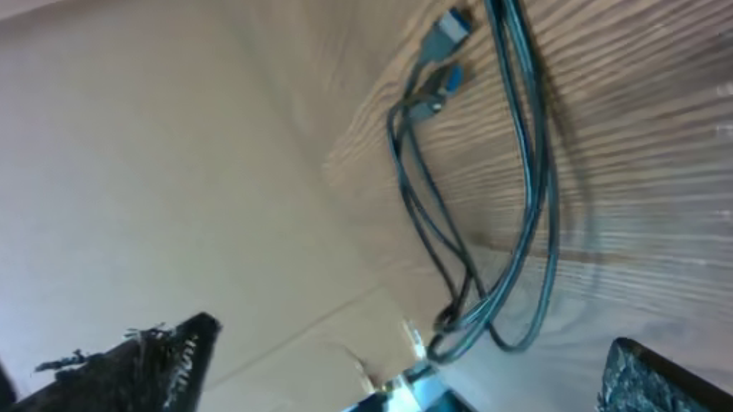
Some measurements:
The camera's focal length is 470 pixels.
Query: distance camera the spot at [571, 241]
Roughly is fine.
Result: 0.20 meters
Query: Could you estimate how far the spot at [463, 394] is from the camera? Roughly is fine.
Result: 0.69 meters
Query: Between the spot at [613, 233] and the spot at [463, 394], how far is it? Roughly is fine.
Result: 0.58 meters
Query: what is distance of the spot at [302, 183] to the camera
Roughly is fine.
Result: 0.81 meters
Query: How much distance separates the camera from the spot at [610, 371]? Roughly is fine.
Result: 0.09 meters
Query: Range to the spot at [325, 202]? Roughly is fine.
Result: 0.81 meters
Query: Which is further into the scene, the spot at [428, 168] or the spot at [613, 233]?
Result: The spot at [428, 168]
